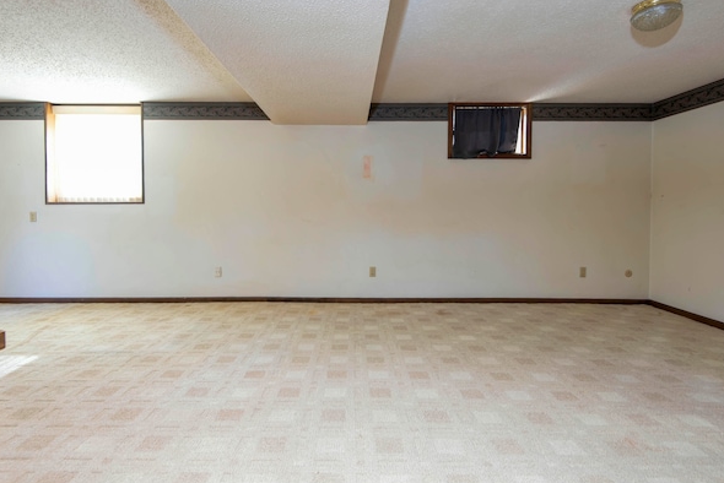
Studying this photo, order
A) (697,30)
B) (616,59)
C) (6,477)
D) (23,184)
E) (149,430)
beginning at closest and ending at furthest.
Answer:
(6,477) < (149,430) < (697,30) < (616,59) < (23,184)

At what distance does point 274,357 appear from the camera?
9.52 feet

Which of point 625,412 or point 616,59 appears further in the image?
point 616,59

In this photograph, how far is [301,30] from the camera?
7.22 feet

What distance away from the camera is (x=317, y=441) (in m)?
1.83

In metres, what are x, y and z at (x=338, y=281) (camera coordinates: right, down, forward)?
(-0.30, 0.49, 4.73)

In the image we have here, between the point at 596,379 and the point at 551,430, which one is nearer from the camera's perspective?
the point at 551,430

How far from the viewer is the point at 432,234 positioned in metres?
4.72

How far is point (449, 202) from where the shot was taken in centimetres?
471

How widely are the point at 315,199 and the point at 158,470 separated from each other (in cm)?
342

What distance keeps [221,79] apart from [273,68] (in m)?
1.26

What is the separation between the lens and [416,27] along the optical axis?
2638mm

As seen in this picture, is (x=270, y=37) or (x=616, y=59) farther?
(x=616, y=59)

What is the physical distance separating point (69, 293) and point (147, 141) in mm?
2096

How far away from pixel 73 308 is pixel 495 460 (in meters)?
4.73

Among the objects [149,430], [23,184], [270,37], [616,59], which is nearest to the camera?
[149,430]

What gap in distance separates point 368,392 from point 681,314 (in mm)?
3937

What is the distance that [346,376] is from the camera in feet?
8.41

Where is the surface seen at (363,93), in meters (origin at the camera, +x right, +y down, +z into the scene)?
(0.01, -1.30, 3.35)

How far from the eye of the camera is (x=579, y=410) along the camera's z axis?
85.5 inches

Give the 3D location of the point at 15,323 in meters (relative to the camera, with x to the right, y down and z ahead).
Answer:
(-3.46, 0.81, 3.71)

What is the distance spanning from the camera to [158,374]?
8.40ft

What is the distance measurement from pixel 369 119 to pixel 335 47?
225 centimetres
